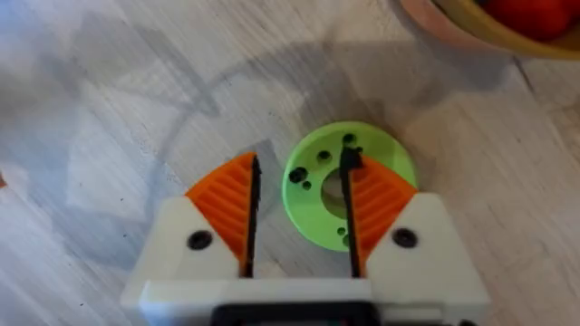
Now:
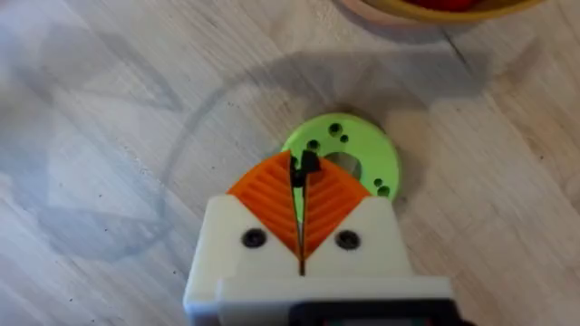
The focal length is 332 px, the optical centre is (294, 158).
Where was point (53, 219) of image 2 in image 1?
[70, 220]
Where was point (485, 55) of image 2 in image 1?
[555, 84]
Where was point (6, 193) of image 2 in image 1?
[22, 188]
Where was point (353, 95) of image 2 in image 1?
[406, 115]
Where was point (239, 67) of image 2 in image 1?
[285, 75]
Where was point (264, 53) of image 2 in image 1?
[314, 62]
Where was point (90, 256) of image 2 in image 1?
[106, 262]
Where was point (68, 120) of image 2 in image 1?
[94, 117]
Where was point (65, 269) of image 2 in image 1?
[78, 273]
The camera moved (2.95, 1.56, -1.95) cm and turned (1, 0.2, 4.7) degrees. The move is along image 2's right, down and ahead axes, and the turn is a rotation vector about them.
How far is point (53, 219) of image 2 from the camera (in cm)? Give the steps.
In image 1: (70, 220)
Lens distortion: small
Corrected for the turn = (70, 220) rotated by (-1, -0.2, -4.7) degrees = (74, 245)
Shift in y = 245 - 219 = 26 px
Pixels from centre = 245 - 158 = 87 px
Depth = (focal length × move down - pixels from centre × move ahead) / shift = (332 × 1.56 - 87 × (-1.95)) / 26 = (517.92 - (-169.65)) / 26 = 687.57 / 26 = 26.4 cm
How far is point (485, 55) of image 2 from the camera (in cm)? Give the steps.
In image 1: (555, 84)
Lens distortion: small
Corrected for the turn = (555, 84) rotated by (-1, -0.2, -4.7) degrees = (545, 69)
Shift in x = 545 - 485 = 60 px
Pixels from centre = 545 - 294 = 251 px
Depth = (focal length × move right - pixels from centre × move ahead) / shift = (332 × 2.95 - 251 × (-1.95)) / 60 = (979.4 - (-489.45)) / 60 = 1468.85 / 60 = 24.5 cm
